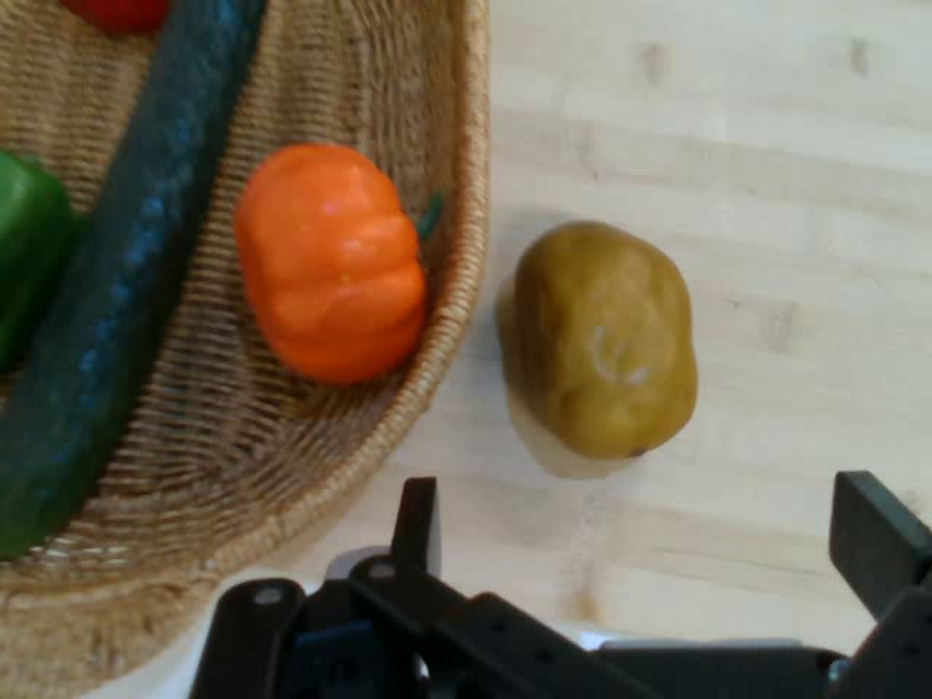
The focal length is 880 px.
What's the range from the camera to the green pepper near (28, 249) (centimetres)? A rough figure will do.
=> 30 cm
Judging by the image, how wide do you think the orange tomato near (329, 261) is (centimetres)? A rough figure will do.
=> 6 cm
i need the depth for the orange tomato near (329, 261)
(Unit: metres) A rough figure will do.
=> 0.28 m
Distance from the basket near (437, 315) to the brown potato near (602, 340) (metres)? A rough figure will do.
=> 0.06 m
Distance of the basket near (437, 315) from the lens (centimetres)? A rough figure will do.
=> 28 cm
